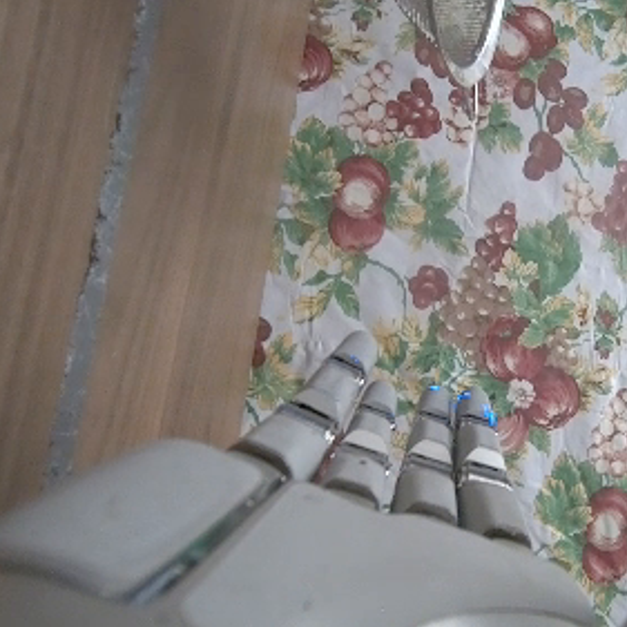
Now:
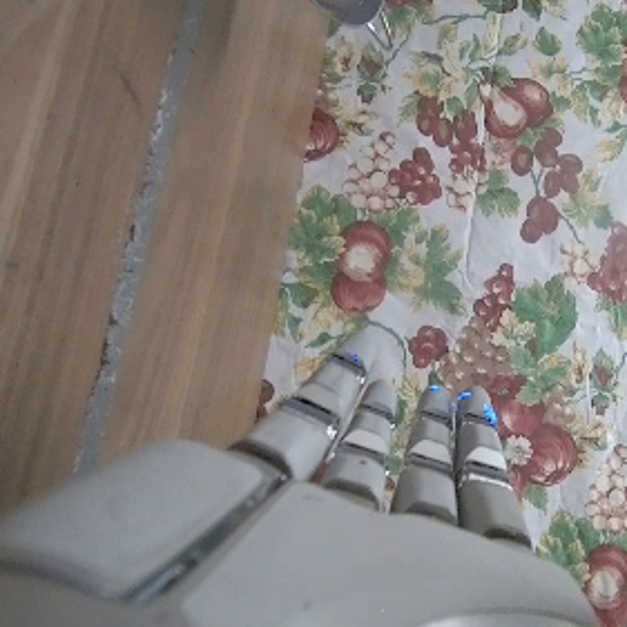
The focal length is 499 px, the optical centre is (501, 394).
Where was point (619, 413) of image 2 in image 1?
[623, 357]
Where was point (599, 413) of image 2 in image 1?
[603, 357]
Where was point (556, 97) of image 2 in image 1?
[561, 26]
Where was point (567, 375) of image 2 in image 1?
[571, 318]
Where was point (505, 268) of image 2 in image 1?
[507, 207]
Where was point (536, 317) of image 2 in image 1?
[539, 258]
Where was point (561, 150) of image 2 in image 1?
[565, 83]
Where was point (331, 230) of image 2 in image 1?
[327, 165]
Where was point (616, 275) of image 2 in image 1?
[622, 215]
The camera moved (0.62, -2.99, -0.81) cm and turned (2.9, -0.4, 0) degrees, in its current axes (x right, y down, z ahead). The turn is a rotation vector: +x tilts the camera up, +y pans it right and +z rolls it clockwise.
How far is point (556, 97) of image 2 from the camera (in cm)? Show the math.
Match in image 1: (561, 26)
Lens distortion: small, but non-square pixels can throw off triangulation
Depth by eye ≈ 59.2 cm
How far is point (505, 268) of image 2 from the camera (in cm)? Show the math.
Match in image 1: (507, 207)
Lens distortion: small, but non-square pixels can throw off triangulation
Depth by eye ≈ 55.5 cm
